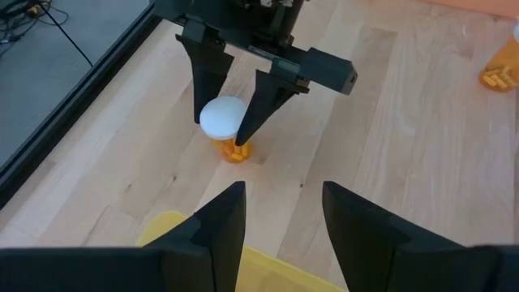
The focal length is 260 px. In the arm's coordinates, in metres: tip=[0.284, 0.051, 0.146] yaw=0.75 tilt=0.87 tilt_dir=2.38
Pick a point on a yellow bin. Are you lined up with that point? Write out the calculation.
Yellow bin: pixel (265, 275)
Going straight down, the gripper lands at: (285, 251)
Error right in the picture ≈ -0.018 m
Error up in the picture ≈ -0.020 m
Picture right, in the arm's axes = (cos(yaw), sin(yaw)) = (cos(0.75), sin(0.75)) = (0.732, 0.682)
Picture up, in the arm's axes = (-sin(yaw), cos(yaw)) = (-0.682, 0.732)
Move = error right * picture right + error up * picture up = -0.018 * (0.732, 0.682) + (-0.020) * (-0.682, 0.732) = (0.000, -0.027) m
Target = tip + move = (0.284, 0.051) + (0.000, -0.027) = (0.284, 0.024) m
Distance to move = sqrt(0.000^2 + (-0.027)^2) = 0.027 m
Lined up (within 0.02 m)? 0.027 >= 0.02, so no
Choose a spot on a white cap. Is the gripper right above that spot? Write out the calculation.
White cap: pixel (222, 113)
Going straight down, the gripper lands at: (285, 251)
Error right in the picture ≈ -0.051 m
Error up in the picture ≈ 0.108 m
Picture right, in the arm's axes = (cos(yaw), sin(yaw)) = (cos(0.75), sin(0.75)) = (0.732, 0.682)
Picture up, in the arm's axes = (-sin(yaw), cos(yaw)) = (-0.682, 0.732)
Move = error right * picture right + error up * picture up = -0.051 * (0.732, 0.682) + 0.108 * (-0.682, 0.732) = (-0.111, 0.044) m
Target = tip + move = (0.284, 0.051) + (-0.111, 0.044) = (0.173, 0.095) m
Distance to move = sqrt((-0.111)^2 + 0.044^2) = 0.119 m
Lined up (within 0.02 m)? 0.119 >= 0.02, so no
